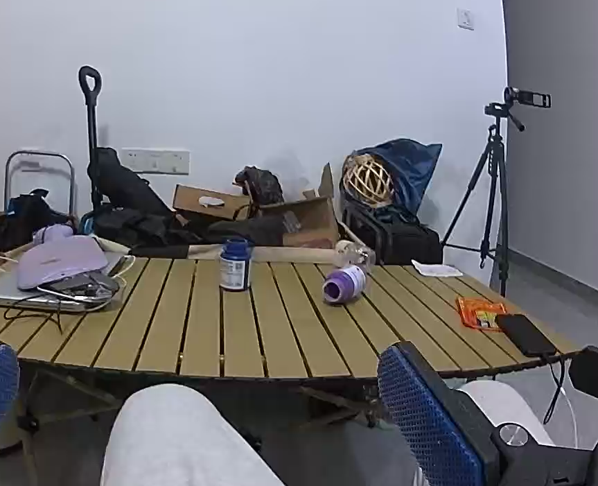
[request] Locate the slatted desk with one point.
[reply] (199, 333)
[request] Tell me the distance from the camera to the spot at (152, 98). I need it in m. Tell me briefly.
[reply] The spot at (152, 98) sits about 1.41 meters away.
